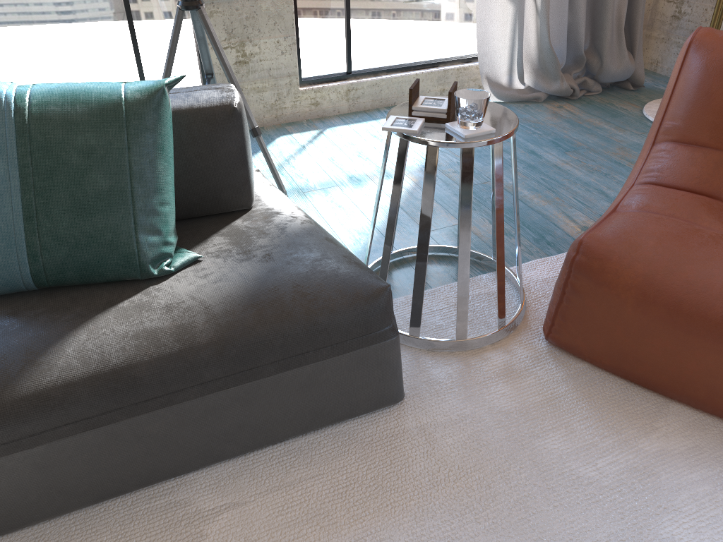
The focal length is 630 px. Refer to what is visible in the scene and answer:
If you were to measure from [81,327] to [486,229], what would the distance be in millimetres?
1553

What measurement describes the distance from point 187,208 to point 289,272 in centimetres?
42

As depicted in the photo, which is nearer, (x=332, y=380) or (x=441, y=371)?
(x=332, y=380)

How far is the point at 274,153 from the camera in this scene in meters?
3.06

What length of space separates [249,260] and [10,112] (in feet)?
1.98

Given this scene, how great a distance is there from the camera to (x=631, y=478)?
144cm

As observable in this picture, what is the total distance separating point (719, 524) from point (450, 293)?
3.22 ft

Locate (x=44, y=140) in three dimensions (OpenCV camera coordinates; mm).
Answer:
(-687, -284, 1356)

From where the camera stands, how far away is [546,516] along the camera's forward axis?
1.36m

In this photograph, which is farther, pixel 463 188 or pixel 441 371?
pixel 441 371

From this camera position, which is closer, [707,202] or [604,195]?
[707,202]

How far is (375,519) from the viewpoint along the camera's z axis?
4.46ft

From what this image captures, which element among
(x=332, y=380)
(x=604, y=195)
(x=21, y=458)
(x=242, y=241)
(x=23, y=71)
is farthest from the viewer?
(x=23, y=71)

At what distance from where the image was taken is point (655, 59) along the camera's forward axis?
405cm

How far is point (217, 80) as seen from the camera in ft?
10.3

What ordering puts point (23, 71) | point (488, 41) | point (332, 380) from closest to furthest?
point (332, 380)
point (23, 71)
point (488, 41)

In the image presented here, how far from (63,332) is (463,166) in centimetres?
101

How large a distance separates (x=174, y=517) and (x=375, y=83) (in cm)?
269

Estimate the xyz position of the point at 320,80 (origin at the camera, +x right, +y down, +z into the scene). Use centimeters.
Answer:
(-22, -103, 340)

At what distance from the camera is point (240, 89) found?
8.08 ft

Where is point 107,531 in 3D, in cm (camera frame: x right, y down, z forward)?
(-55, 56, 135)

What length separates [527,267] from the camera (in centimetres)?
218

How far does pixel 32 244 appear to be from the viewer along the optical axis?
1.35 metres
